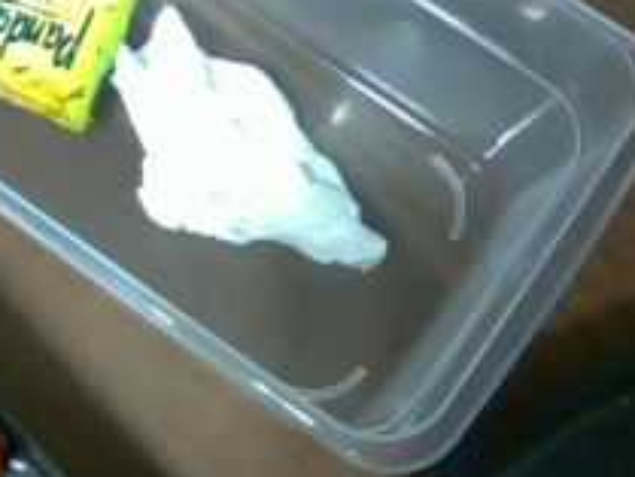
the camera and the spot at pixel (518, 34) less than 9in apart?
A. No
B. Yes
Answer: A. No
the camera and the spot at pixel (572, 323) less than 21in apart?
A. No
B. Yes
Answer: B. Yes
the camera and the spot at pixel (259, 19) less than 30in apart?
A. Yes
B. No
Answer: A. Yes
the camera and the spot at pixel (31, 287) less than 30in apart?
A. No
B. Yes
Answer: B. Yes
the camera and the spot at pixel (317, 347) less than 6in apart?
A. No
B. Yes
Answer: A. No
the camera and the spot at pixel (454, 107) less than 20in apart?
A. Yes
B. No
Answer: A. Yes
